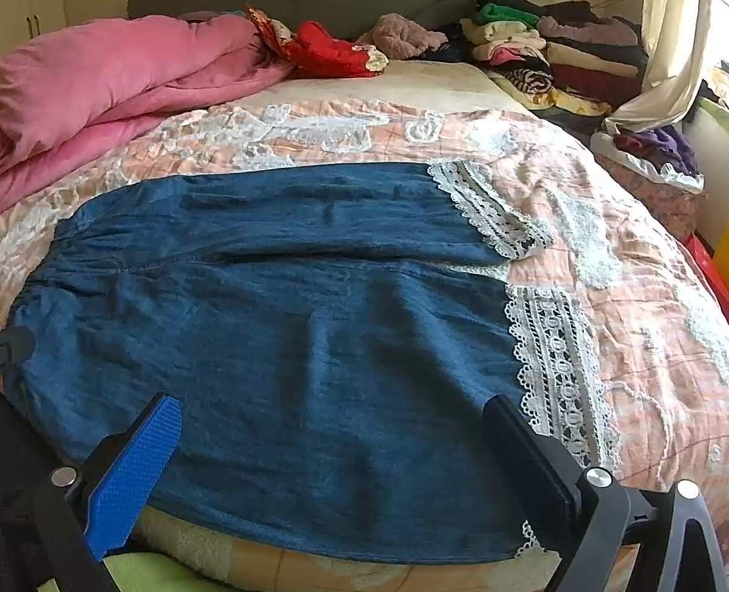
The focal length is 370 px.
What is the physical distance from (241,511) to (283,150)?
46.2 cm

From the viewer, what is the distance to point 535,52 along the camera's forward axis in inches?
51.36

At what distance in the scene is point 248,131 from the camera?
575 mm

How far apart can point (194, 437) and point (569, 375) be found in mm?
248

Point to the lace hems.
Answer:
[554,369]

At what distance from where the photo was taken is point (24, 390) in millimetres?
191

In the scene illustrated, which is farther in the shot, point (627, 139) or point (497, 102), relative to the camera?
point (627, 139)

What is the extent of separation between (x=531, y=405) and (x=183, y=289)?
0.27 m

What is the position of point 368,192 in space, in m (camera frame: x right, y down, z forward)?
(0.006, -0.110, 0.389)

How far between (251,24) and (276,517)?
1380mm

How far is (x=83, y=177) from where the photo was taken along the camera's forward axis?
0.45 meters

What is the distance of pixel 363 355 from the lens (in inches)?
9.38

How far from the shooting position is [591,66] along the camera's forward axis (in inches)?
49.11

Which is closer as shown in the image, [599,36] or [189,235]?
[189,235]

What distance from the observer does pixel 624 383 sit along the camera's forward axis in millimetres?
223

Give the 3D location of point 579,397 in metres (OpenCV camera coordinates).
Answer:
(0.143, 0.066, 0.211)

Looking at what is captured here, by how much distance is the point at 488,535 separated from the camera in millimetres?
170

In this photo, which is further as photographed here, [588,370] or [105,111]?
[105,111]
